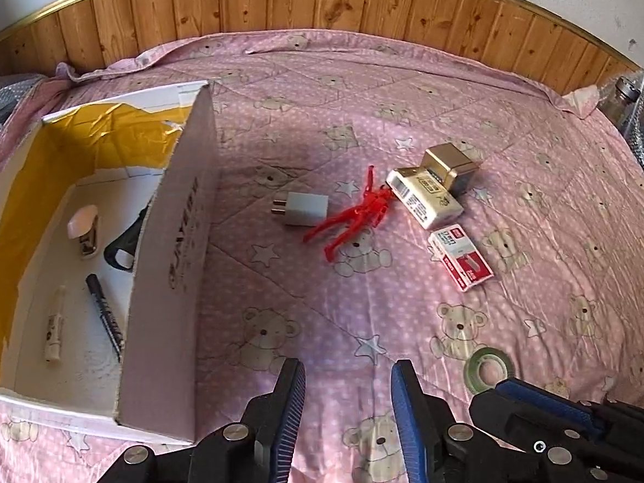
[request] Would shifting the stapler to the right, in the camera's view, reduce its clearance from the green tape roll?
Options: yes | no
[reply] yes
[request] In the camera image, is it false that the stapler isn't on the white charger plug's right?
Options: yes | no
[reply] no
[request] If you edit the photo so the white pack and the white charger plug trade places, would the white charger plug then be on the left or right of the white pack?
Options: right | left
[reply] right
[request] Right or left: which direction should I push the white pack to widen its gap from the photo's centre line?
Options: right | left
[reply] right
